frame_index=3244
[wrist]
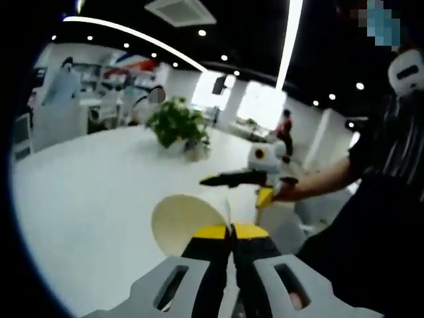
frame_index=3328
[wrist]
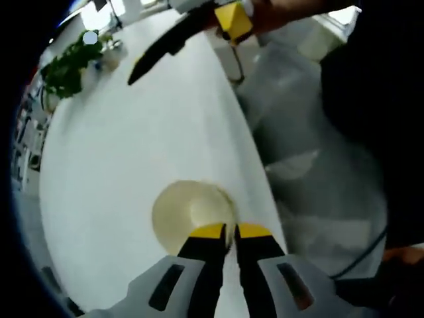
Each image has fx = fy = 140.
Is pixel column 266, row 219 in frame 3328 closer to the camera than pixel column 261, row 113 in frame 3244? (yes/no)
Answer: Yes.
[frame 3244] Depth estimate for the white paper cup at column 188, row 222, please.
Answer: Roughly 0.10 m.
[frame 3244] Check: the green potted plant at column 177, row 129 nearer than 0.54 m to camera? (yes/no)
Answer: No.
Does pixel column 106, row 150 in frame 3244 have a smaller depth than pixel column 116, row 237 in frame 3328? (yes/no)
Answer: No.
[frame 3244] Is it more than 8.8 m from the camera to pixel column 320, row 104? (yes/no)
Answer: No.
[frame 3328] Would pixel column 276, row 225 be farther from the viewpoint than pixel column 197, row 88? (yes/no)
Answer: No.
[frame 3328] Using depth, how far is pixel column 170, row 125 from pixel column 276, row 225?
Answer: Roughly 0.28 m.
